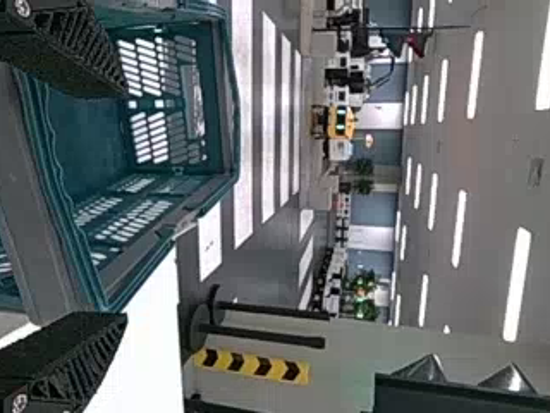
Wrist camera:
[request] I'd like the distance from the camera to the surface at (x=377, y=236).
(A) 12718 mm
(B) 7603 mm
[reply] A
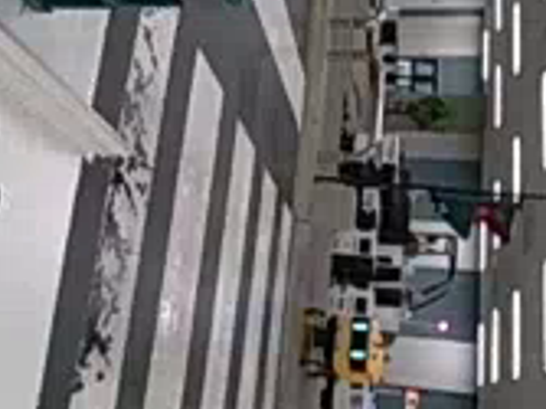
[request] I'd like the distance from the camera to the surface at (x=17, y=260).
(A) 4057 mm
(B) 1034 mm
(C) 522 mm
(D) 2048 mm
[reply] C
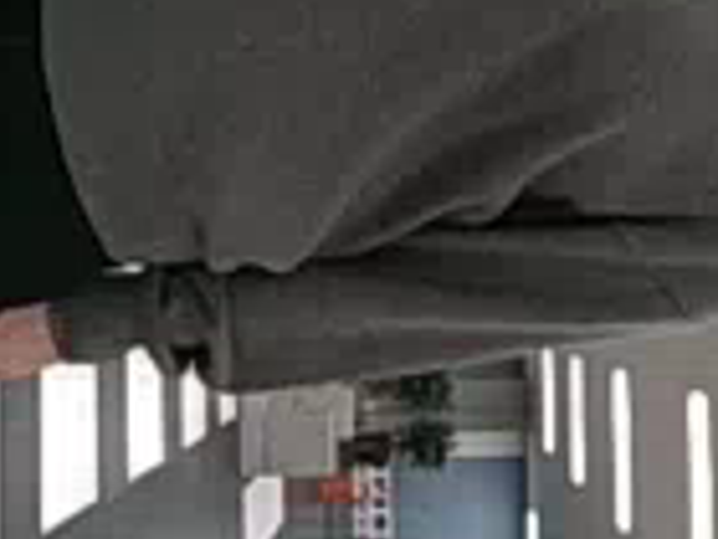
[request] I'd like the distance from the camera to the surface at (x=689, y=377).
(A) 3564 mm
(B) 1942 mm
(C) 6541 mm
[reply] C
